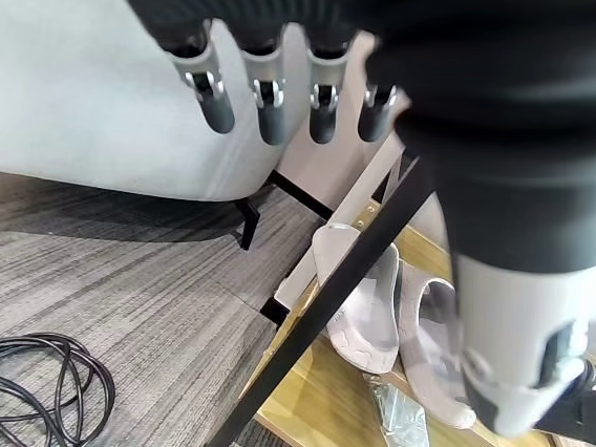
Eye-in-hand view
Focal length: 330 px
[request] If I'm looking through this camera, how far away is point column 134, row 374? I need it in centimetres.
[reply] Somewhere near 48.1 cm.
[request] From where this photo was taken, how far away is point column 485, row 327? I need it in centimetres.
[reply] Depth: 7.5 cm.
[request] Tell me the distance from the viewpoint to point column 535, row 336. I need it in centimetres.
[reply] 7.0 cm from the camera.
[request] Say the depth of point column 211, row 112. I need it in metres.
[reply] Roughly 0.149 m.
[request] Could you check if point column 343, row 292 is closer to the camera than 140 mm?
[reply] no
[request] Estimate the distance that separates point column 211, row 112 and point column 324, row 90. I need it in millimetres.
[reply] Just about 52 mm.
